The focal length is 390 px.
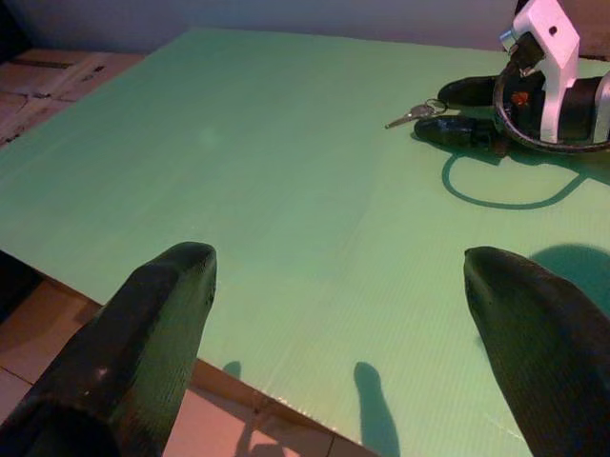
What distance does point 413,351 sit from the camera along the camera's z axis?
0.752 feet

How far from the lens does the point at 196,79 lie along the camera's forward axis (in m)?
0.51

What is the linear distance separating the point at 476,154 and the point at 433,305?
0.16m

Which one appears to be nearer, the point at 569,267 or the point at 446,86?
the point at 569,267

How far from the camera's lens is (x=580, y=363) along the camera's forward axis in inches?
2.37

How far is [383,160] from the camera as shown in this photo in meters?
0.35

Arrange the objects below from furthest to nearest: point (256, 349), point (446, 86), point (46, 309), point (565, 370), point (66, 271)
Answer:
point (46, 309) → point (446, 86) → point (66, 271) → point (256, 349) → point (565, 370)

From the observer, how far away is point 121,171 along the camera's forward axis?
1.287 ft

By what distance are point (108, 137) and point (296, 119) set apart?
220 mm

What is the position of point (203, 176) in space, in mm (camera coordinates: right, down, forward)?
(-98, -49, 368)

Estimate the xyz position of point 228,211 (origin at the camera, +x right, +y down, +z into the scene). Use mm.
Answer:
(-67, -14, 330)

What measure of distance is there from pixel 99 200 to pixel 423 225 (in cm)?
29.5

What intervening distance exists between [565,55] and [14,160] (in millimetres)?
545

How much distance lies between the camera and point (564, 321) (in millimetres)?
65

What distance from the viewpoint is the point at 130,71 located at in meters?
0.56

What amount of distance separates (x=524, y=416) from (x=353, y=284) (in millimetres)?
193

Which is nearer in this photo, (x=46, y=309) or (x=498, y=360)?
(x=498, y=360)

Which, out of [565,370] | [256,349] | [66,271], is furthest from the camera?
[66,271]

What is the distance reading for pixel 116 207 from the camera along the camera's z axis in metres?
0.35

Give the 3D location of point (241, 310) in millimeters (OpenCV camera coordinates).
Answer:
(-44, 56, 261)

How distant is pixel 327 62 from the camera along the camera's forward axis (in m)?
0.50

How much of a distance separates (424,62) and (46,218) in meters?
0.44
